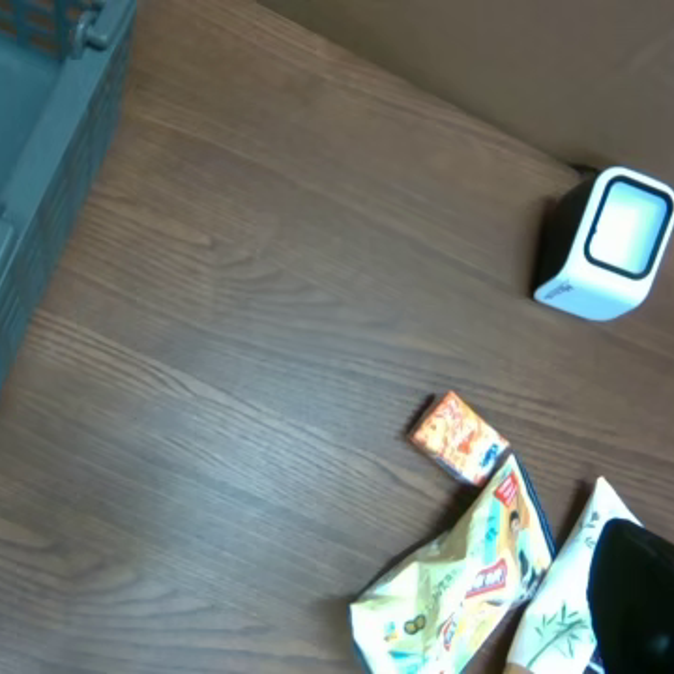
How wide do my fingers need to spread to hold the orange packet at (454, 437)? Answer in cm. 7.5cm.
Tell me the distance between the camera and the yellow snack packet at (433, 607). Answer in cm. 47.6cm.
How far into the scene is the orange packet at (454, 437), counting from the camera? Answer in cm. 52.7cm.
